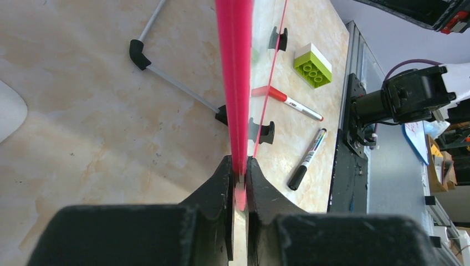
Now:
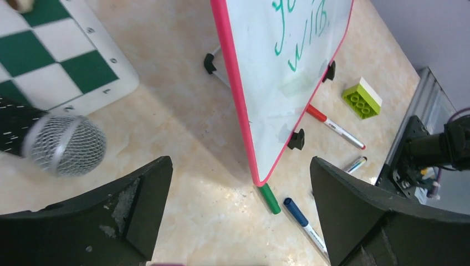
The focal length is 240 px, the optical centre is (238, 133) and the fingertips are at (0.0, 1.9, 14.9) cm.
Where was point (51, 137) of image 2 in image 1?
out of view
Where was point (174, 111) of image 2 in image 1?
[103, 140]
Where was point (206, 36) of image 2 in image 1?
[123, 12]
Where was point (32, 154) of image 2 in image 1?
out of view
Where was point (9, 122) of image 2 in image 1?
out of view
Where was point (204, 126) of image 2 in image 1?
[153, 148]
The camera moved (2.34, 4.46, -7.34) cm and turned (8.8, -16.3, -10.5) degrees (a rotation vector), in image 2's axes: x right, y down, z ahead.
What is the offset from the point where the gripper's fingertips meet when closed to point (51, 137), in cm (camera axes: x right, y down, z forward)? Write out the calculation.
Same point in image 1: out of view, so can't triangulate
Depth ≈ 16.9 cm
Right of the camera ≈ -13.4 cm
Down from the camera ≈ 0.3 cm
Offset = (right, down, depth) − fingertips = (-13.4, 0.3, 16.9) − (0.0, 1.9, 14.9) = (-13.4, -1.6, 2.0) cm
If I closed now, would that point be between the fingertips? no
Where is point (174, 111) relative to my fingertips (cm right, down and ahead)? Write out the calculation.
Same point in image 1: (103, 140)
Lens distortion: small
Corrected for the turn = (103, 140) rotated by (-8.8, 16.3, 10.5) degrees = (179, 158)
Shift in y = 158 − 111 = 47 px
Pixels from centre = 158 − 133 = 25 px
Depth = (focal length × move down − pixels from centre × move ahead) / shift = (240 × 4.46 − 25 × (-7.34)) / 47 = (1070.4 − (-183.5)) / 47 = 1253.9 / 47 = 26.7 cm
Right of the camera = (x − centre x) × depth / focal length = (174 − 238) × 26.7 / 240 = -7.1 cm
Down from the camera = (y − centre y) × depth / focal length = (111 − 133) × 26.7 / 240 = -2.4 cm
Offset = (right, down, depth) − fingertips = (-7.1, -2.4, 26.7) − (0.0, 1.9, 14.9) = (-7.1, -4.3, 11.8) cm
If I closed now, would that point be between the fingertips? no
